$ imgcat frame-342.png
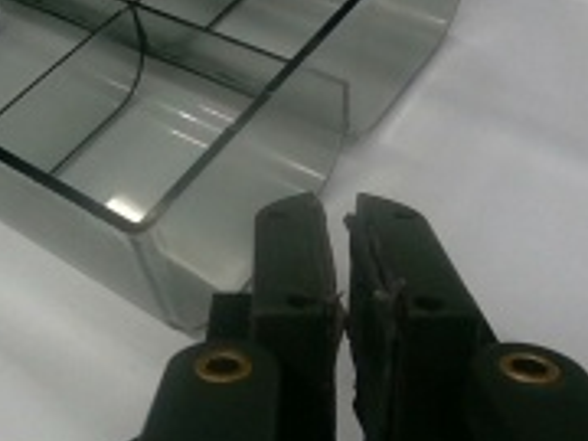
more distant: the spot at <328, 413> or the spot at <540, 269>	The spot at <540, 269>.
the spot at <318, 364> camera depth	0.076 m.
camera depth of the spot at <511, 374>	0.071 m.
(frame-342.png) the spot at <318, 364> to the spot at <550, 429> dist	0.024 m.
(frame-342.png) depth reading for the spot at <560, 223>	0.159 m.
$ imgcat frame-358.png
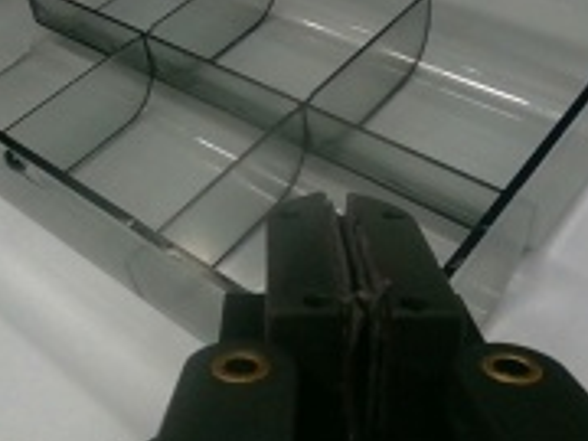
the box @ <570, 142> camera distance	0.144 m.
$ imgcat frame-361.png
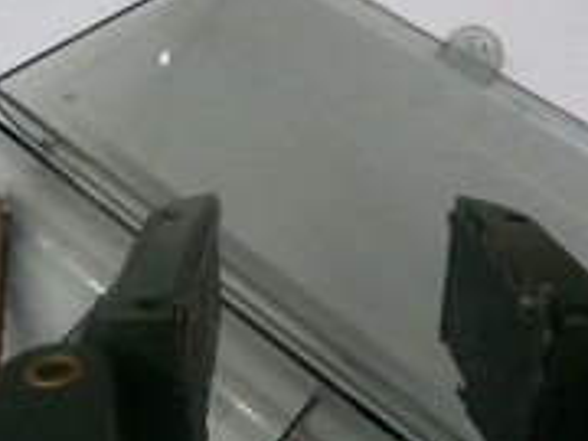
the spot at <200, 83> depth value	0.243 m.
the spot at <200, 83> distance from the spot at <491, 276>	0.173 m.
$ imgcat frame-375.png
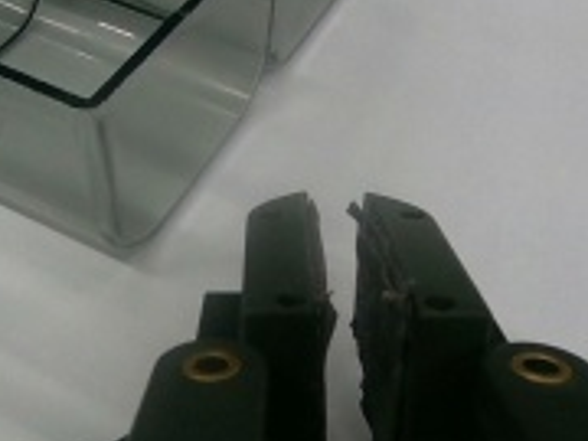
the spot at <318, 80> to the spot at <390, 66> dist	0.020 m.
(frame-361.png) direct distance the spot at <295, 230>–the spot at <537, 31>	0.114 m.
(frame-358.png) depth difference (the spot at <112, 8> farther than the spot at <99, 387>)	0.101 m.
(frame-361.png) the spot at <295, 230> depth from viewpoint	0.221 m.
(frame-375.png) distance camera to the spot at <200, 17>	0.116 m.
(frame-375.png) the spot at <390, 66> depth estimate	0.180 m.
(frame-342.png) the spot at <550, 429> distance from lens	0.063 m.
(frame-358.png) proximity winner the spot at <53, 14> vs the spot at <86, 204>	The spot at <86, 204>.
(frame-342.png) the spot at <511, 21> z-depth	0.201 m.
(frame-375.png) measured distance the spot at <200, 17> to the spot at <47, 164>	0.035 m.
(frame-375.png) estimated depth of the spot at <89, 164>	0.110 m.
